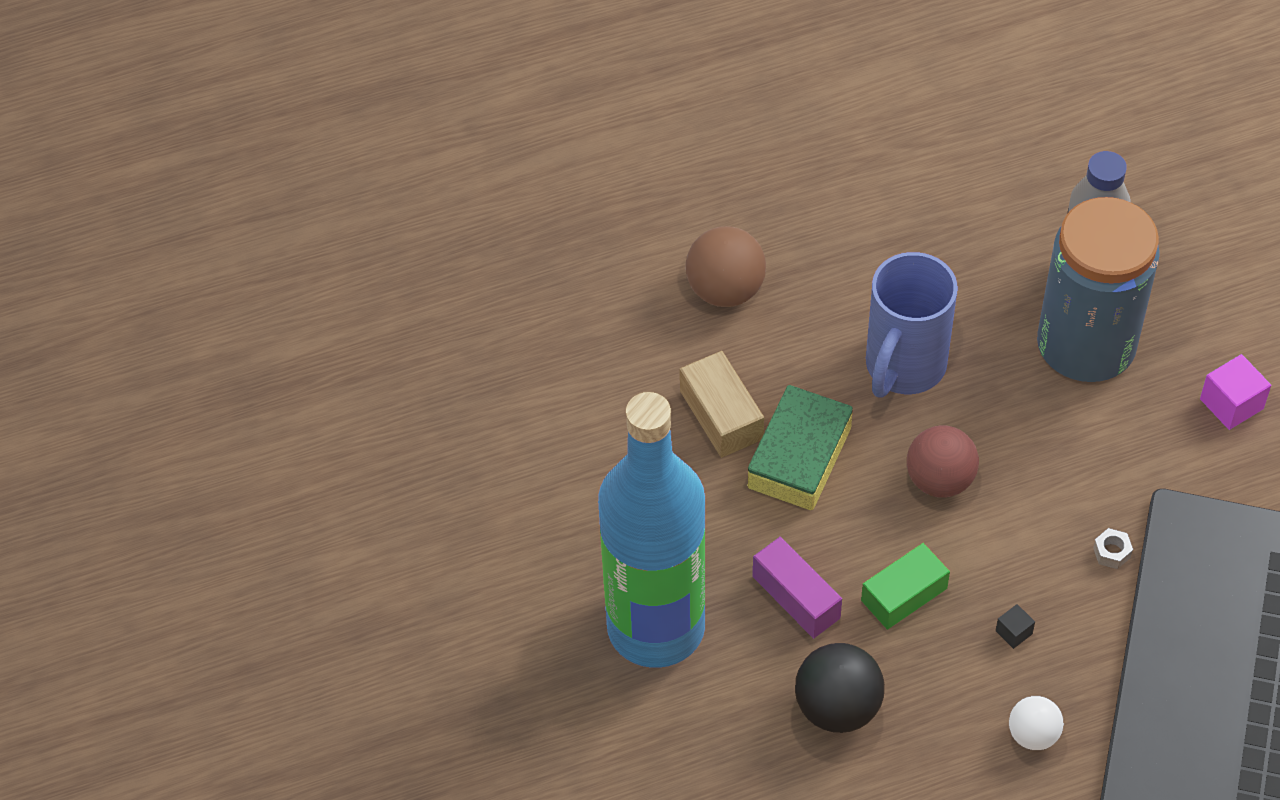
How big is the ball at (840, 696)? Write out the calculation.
True size ≈ 6.5 cm
Edge pixels: (840, 643), (840, 732)
Size in pixels = 732 - 643 = 89 px
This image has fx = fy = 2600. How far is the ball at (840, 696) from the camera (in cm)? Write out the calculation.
Distance = focal length * true size / size in pixels = 2600 * 6.5 / 89 = 189.9 cm
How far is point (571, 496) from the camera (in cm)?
207.0
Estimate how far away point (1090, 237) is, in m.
2.011
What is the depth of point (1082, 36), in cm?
232.2
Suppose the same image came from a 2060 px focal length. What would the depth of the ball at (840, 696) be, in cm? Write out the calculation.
Distance = focal length * true size / size in pixels = 2060 * 6.5 / 89 = 150.4 cm
